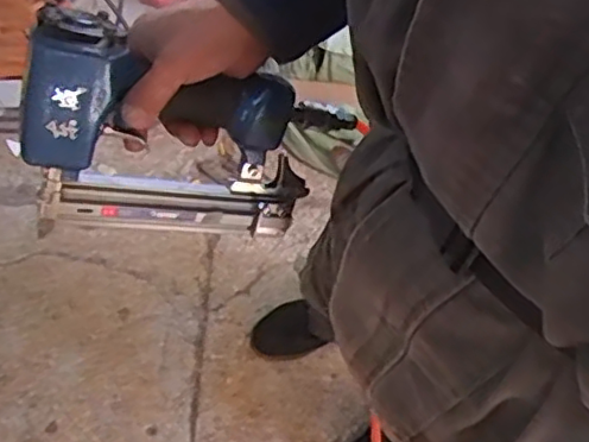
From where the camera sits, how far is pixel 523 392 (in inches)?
14.66

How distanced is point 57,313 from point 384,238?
118.8 centimetres

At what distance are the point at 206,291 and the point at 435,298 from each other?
1109 millimetres

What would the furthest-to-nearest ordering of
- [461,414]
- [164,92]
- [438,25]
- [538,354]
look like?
[164,92], [461,414], [538,354], [438,25]

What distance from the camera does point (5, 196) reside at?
63.19 inches

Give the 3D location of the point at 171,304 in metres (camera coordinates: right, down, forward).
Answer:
(-0.254, 0.170, 1.462)

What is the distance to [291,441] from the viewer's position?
1352 mm

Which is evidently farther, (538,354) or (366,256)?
(366,256)

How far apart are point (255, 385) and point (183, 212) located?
0.892 m

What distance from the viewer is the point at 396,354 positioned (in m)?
0.488

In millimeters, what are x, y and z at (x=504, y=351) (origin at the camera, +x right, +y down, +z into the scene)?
(108, 66, 371)

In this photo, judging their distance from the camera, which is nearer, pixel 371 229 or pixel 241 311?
pixel 371 229

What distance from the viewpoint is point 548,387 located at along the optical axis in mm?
363

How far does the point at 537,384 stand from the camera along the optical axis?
36.6cm

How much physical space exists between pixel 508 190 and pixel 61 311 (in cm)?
134.0

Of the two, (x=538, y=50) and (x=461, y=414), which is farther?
(x=461, y=414)

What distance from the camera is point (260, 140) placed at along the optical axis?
0.545 m

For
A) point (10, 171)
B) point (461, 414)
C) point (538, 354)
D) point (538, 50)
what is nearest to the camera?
point (538, 50)

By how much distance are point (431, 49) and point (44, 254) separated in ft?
4.505

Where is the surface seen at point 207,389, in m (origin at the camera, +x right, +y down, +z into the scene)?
(-0.170, 0.321, 1.389)

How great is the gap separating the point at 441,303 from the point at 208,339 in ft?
3.563

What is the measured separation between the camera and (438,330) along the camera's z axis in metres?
0.400

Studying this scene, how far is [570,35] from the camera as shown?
0.202 m
